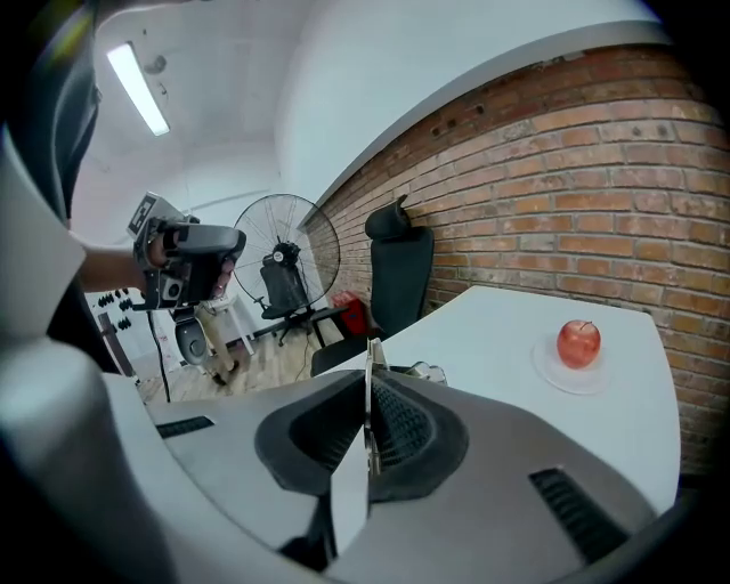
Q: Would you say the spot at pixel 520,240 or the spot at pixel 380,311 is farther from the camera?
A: the spot at pixel 380,311
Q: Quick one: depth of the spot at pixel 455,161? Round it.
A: 52 cm
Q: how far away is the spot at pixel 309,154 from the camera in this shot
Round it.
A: 123 cm
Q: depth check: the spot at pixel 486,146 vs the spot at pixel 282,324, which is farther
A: the spot at pixel 282,324
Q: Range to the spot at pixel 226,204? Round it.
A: 216 cm
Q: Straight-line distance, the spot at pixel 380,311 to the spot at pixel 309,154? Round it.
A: 142 cm
